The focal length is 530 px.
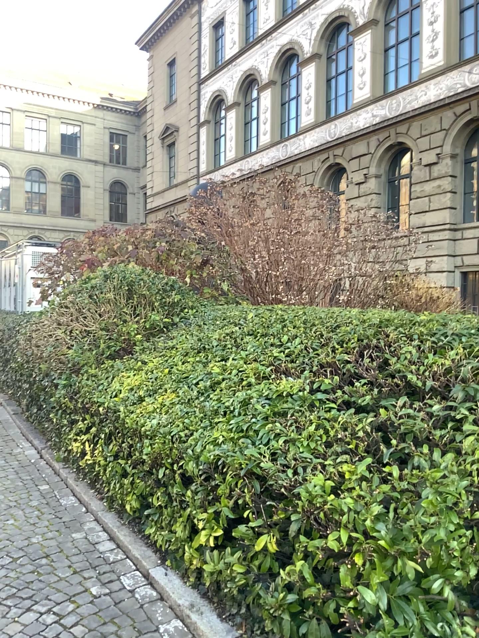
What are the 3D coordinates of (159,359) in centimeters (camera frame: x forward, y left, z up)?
(464, 69, -41)

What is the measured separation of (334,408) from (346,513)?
826 millimetres

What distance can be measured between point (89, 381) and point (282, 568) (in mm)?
3045

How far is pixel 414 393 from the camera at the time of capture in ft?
8.66

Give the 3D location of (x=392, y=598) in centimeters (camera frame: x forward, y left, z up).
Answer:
(195, -56, -105)

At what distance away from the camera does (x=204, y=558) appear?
9.23 feet

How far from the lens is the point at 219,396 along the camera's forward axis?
11.5ft

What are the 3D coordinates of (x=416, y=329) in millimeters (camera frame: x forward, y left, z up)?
(3314, -1115, -106)

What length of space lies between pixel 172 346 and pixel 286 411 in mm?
2132

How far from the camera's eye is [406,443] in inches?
91.7

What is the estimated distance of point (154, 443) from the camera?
3.44 meters

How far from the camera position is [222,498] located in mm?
2725

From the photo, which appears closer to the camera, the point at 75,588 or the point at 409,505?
the point at 409,505

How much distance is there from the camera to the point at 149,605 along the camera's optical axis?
281 cm

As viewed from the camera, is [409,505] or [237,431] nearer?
[409,505]

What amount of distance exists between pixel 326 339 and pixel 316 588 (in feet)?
6.12

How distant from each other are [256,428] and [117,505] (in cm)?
164

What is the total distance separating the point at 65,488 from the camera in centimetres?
449

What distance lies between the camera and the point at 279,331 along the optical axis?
4227 millimetres

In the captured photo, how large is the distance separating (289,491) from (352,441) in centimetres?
38
